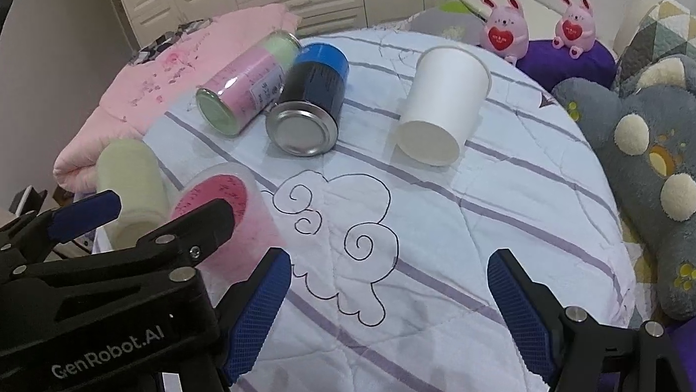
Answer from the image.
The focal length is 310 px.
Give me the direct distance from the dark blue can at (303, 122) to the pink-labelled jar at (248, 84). around 10.3cm
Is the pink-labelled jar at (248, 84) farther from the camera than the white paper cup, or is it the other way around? the pink-labelled jar
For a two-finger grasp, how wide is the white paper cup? around 5.7cm
